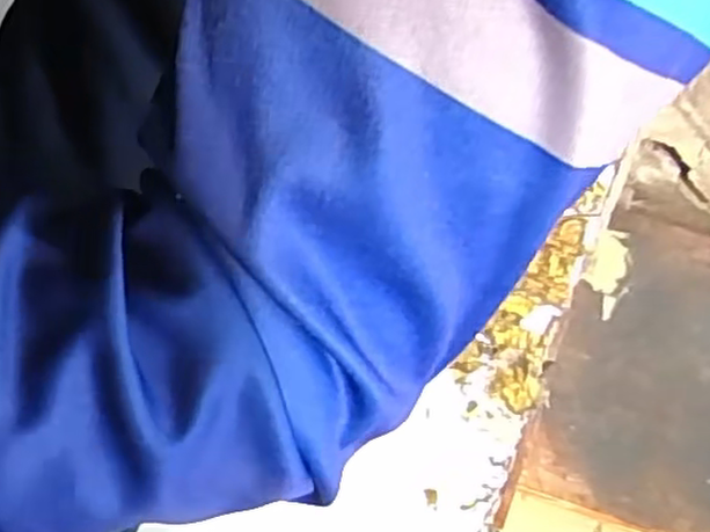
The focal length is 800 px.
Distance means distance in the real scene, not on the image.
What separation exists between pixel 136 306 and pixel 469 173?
0.064 m

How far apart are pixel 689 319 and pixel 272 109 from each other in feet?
2.559

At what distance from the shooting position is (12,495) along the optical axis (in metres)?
0.141

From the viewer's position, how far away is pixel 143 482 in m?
0.147

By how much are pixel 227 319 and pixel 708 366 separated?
74.5 cm

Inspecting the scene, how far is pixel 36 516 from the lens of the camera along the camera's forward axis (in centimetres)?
14.5

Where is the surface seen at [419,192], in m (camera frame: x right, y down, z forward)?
(0.010, -0.012, 0.147)

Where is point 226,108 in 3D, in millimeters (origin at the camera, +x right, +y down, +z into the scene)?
(-24, -28, 147)

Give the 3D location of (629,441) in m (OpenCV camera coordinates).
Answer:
(0.239, 0.162, 0.769)

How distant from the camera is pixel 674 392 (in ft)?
2.633

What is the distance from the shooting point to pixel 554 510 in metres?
0.753

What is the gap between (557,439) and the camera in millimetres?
747

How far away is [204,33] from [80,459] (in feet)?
0.267

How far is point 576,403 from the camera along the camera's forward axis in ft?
2.521

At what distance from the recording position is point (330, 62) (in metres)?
0.139

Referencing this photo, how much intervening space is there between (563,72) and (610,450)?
679 millimetres

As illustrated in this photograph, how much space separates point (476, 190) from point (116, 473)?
0.275 feet

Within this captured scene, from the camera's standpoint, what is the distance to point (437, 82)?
0.139 meters
